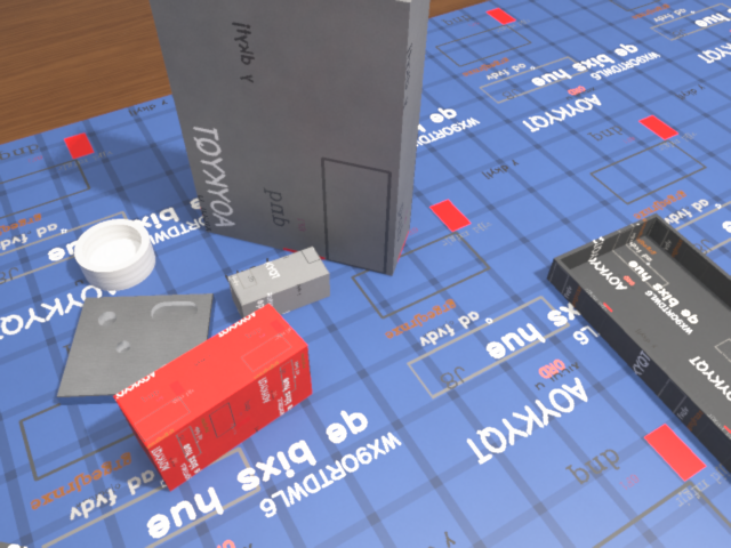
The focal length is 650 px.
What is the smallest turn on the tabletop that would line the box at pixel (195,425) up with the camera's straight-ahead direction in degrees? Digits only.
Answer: 50
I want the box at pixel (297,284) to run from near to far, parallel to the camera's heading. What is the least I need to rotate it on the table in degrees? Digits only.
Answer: 62
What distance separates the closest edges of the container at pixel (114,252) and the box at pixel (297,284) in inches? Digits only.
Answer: 2
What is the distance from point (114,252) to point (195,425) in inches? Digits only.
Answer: 6
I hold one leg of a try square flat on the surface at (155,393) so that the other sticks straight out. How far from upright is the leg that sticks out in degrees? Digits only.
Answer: 0
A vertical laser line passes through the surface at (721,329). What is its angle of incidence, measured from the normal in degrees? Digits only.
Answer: 0
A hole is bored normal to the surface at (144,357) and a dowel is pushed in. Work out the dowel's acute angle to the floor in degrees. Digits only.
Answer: 90
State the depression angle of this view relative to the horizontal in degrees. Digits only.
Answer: 49
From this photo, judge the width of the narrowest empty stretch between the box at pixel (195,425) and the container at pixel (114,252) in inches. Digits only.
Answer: 4
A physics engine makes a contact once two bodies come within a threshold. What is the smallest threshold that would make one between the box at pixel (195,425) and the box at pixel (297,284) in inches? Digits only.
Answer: 1
